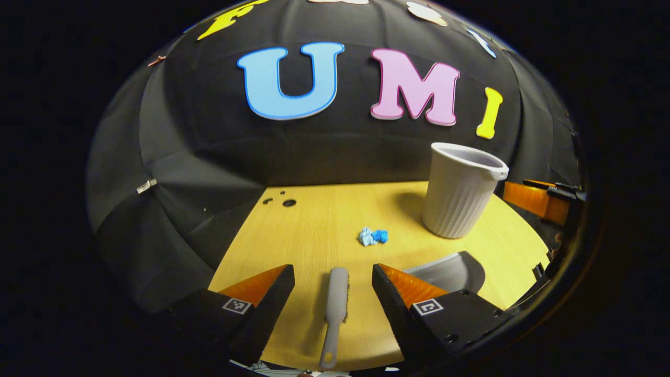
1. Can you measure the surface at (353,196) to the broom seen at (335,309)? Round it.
Approximately 48 cm.
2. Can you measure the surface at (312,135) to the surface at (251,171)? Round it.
Approximately 28 cm.
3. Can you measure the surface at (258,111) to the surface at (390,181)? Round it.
Approximately 59 cm.
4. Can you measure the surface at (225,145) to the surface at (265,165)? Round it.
Approximately 18 cm.
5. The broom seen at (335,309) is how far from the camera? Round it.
Approximately 21 cm.
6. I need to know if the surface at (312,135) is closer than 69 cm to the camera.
Yes.
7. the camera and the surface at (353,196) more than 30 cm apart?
Yes.
